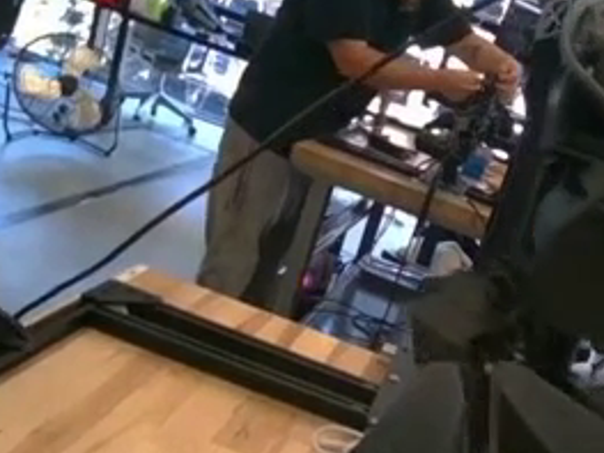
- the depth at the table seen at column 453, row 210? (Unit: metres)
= 1.89
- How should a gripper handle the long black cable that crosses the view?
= Grip it gently, without pulling it tight
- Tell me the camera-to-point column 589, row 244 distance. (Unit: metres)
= 0.33
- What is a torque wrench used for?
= Tightening bolts to a set torque
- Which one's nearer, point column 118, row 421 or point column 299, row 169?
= point column 118, row 421
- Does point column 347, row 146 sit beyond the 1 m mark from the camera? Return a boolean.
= True
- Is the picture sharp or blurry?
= It is somewhat blurry, with little fine detail visible.
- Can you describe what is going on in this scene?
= A person in a dark T-shirt stands at a wooden-topped workbench, working with their hands on some dark equipment. Another wooden surface with a black frame on it is in the foreground. The room looks like a workshop or lab, with a fan and a wheeled chair in the background.
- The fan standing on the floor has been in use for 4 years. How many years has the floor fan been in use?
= 4 years
